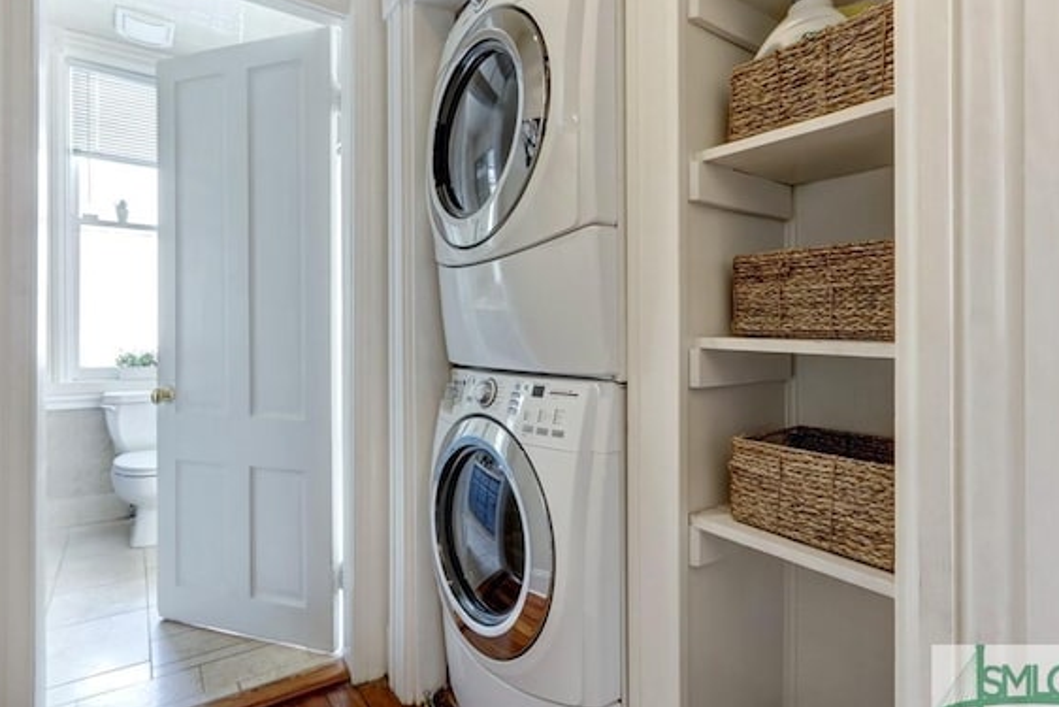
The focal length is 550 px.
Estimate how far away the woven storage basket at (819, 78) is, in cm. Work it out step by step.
Edge pixels: (728, 98), (893, 47)
Real size ≈ 27.1 cm
Apparent size = sqrt((893 - 728)^2 + (98 - 47)^2) = 173 px
Depth = focal length * real size / apparent size = 550 * 27.1 / 173 = 86.2 cm
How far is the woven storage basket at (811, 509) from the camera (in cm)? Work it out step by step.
Edge pixels: (727, 499), (894, 499)
Real size ≈ 26.1 cm
Apparent size = 894 - 727 = 167 px
Depth = focal length * real size / apparent size = 550 * 26.1 / 167 = 86.0 cm
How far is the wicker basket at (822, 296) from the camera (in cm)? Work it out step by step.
Edge pixels: (729, 288), (894, 288)
Real size ≈ 26.4 cm
Apparent size = 894 - 729 = 165 px
Depth = focal length * real size / apparent size = 550 * 26.4 / 165 = 88.0 cm
